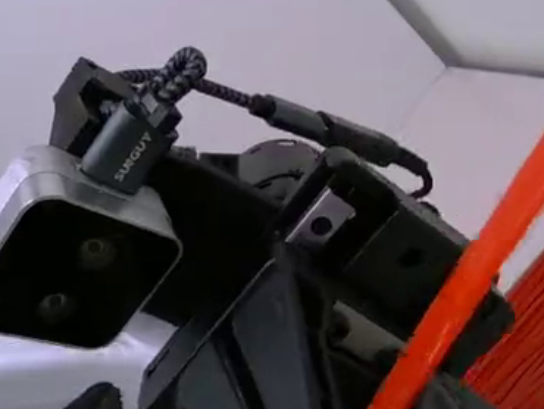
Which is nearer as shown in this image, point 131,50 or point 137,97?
point 137,97

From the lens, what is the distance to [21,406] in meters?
0.284

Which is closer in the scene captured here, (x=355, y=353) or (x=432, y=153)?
(x=355, y=353)

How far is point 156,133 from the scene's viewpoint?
0.438ft

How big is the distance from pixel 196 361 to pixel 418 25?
2.807ft

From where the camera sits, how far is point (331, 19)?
864 mm

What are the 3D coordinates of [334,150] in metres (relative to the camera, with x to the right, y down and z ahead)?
(0.017, -0.014, 0.155)

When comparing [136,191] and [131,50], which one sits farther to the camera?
[131,50]

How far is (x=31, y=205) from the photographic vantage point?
0.121 metres

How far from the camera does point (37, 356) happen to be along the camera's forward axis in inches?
10.87

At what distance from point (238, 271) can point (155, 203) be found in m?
0.033

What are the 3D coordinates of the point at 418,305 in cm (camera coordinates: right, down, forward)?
(4.1, 2.8, 16.2)

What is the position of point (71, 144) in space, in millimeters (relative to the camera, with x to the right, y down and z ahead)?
(-48, -14, 137)

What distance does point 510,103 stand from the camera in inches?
30.35

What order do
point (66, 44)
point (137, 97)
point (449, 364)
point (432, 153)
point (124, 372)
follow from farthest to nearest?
point (432, 153) → point (66, 44) → point (124, 372) → point (449, 364) → point (137, 97)

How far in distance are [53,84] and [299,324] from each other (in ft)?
2.411

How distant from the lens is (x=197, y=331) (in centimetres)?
16.2

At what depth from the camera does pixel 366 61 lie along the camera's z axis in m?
0.899

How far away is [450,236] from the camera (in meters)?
0.160

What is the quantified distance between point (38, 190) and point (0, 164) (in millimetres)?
738

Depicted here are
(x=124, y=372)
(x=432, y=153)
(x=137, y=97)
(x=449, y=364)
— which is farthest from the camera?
(x=432, y=153)

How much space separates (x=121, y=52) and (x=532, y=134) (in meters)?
0.547

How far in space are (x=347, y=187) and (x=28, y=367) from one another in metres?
0.199
